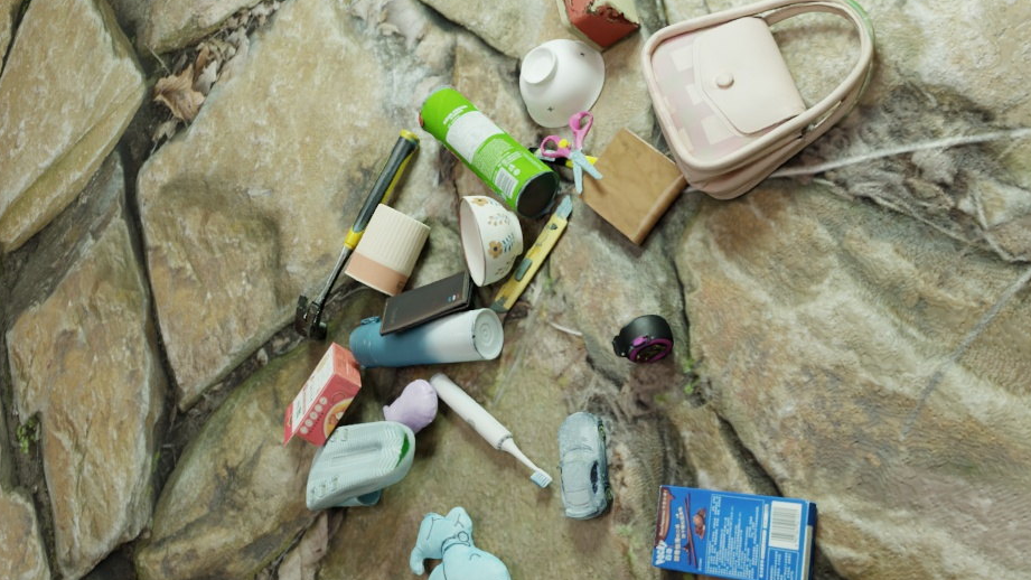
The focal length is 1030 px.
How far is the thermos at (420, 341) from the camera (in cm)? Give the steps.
Edge pixels: (348, 345), (504, 334)
True size across the view ≈ 20.1 cm
Size in the image = √((504 - 348)² + (345 - 334)²) = 156 px
Depth = focal length · true size / size in the image = 1030 · 20.1 / 156 = 132.7 cm
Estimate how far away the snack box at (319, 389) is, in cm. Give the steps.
Edge pixels: (348, 350), (283, 443)
True size across the view ≈ 15.4 cm
Size in the image = √((348 - 283)² + (443 - 350)²) = 113 px
Depth = focal length · true size / size in the image = 1030 · 15.4 / 113 = 140.4 cm
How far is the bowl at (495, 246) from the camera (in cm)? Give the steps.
Edge pixels: (480, 195), (498, 282)
True size across the view ≈ 11.0 cm
Size in the image = √((498 - 480)² + (282 - 195)²) = 89 px
Depth = focal length · true size / size in the image = 1030 · 11.0 / 89 = 127.3 cm
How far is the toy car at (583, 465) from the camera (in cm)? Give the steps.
Edge pixels: (580, 411), (587, 519)
True size across the view ≈ 12.1 cm
Size in the image = √((587 - 580)² + (519 - 411)²) = 108 px
Depth = focal length · true size / size in the image = 1030 · 12.1 / 108 = 115.4 cm
